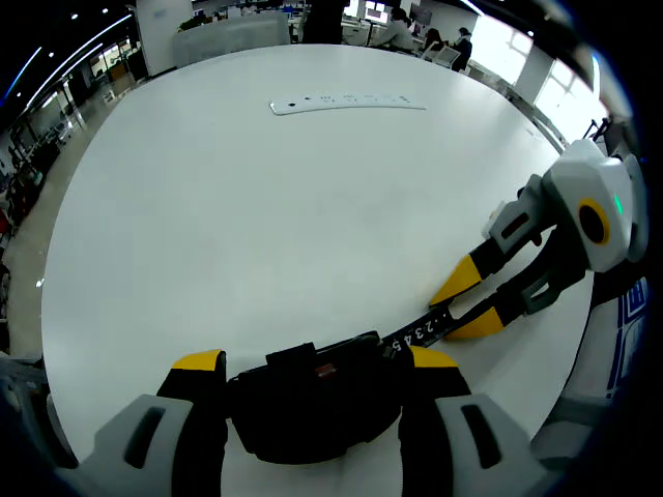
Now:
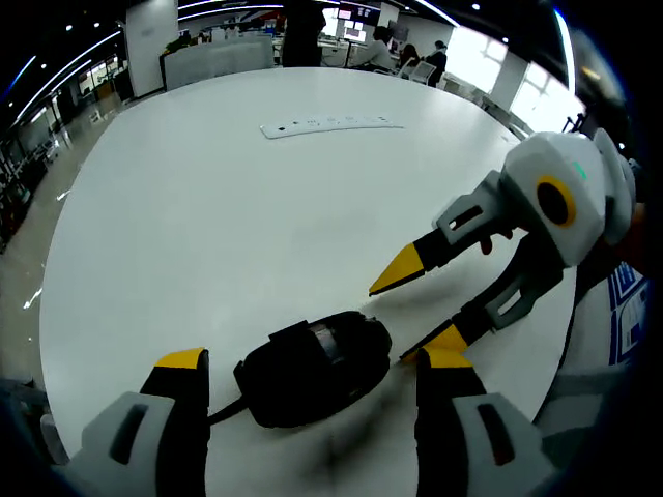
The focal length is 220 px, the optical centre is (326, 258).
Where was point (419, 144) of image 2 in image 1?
[442, 128]
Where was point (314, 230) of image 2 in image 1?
[321, 216]
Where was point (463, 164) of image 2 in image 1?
[488, 153]
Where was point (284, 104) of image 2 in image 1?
[298, 79]
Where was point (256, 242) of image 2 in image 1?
[254, 228]
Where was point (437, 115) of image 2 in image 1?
[461, 101]
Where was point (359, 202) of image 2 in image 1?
[375, 187]
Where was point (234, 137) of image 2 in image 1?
[241, 113]
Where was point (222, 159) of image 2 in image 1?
[226, 137]
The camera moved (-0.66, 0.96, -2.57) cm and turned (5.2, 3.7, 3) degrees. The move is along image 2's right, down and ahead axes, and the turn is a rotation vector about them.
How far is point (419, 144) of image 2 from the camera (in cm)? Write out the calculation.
Match in image 1: (442, 128)
Lens distortion: too large to triangulate
Depth ≈ 37.0 cm
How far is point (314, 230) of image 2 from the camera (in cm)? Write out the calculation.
Match in image 1: (321, 216)
Lens distortion: small
Without the rotation = (321, 216) rotated by (-5.2, -3.7, -3) degrees = (305, 237)
Parallax in x = 305 - 314 = -9 px, too small to triangulate
Depth ≈ 22.1 cm
